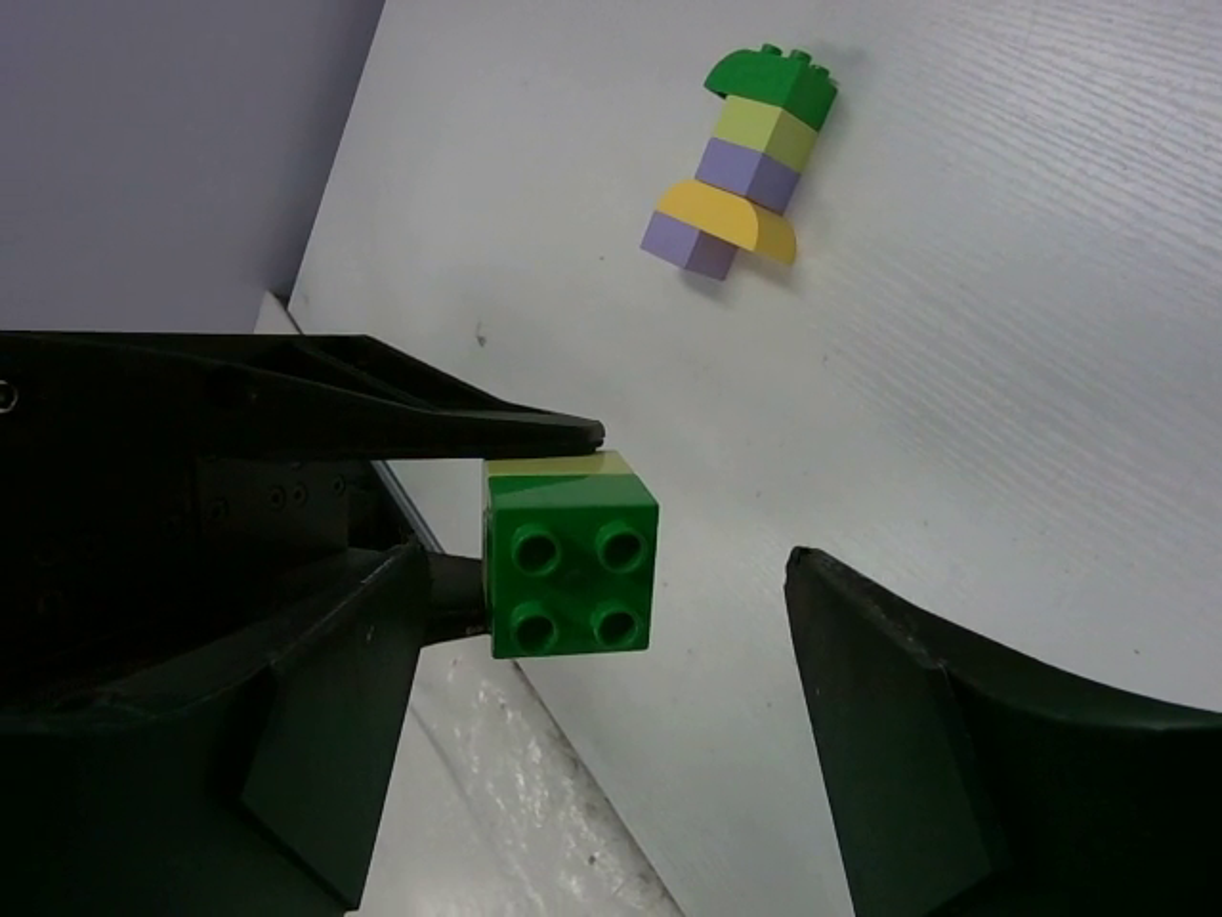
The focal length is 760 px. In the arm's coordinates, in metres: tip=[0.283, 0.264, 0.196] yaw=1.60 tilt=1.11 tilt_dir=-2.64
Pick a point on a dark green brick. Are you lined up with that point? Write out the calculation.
Dark green brick: pixel (569, 562)
Spot straight below the gripper: (604, 560)
Gap right in the image ~ 0.001 m
Gap up in the image ~ 0.000 m
Image right, in the arm's axes = (cos(yaw), sin(yaw)) = (cos(1.60), sin(1.60)) = (-0.029, 1.000)
Image up, in the arm's axes = (-sin(yaw), cos(yaw)) = (-1.000, -0.029)
Move = gap right * image right + gap up * image up = 0.001 * (-0.029, 1.000) + 0.000 * (-1.000, -0.029) = (0.000, 0.001) m
New position = tip + move = (0.283, 0.264) + (0.000, 0.001) = (0.283, 0.265) m
Distance to move = sqrt(0.000**2 + 0.001**2) = 0.001 m
Lined up (within 0.02 m)? 0.001 < 0.02, so yes
